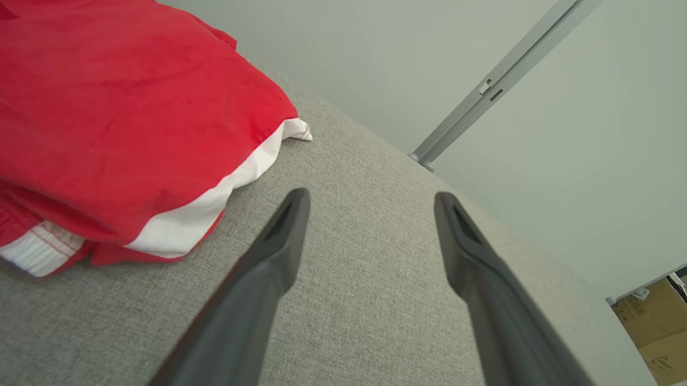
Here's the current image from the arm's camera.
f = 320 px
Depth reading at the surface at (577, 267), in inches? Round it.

Roughly 40 in

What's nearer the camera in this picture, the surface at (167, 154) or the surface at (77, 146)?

The surface at (77, 146)

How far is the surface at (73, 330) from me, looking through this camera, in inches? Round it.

Roughly 6 in

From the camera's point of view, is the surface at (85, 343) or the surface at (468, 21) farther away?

The surface at (468, 21)

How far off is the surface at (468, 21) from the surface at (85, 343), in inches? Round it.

Roughly 28 in

